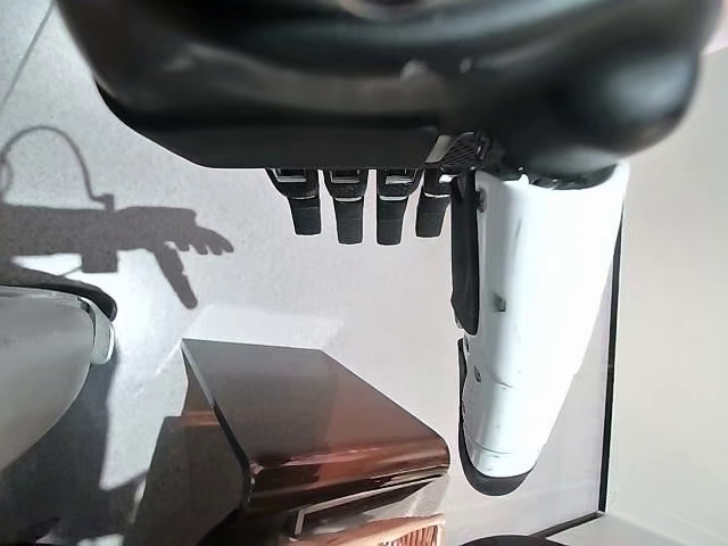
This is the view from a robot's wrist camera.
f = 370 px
Query: I need the actual distance from pixel 522,520 to pixel 706,456, not the on-screen one. A rough figure will do.
Result: about 77 cm
Query: Give me the depth of pixel 83,520. A rough figure will do.
Result: about 59 cm
Query: Please give distance of pixel 83,520 from pixel 150,470. A rough figure will do.
Result: about 11 cm
Query: Need to know how much deeper pixel 554,481 is than pixel 150,470. A rough figure will do.
Result: about 83 cm
Query: Is it more than 62 cm from the camera to pixel 706,456? Yes or no?
Result: yes
